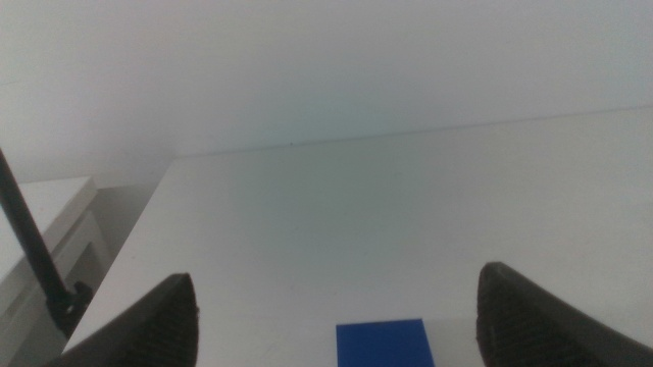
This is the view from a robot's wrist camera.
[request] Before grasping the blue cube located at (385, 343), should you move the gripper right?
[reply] yes
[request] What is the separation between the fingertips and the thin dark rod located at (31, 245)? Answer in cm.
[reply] 44.1
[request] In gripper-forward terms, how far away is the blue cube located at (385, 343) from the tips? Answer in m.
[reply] 0.109
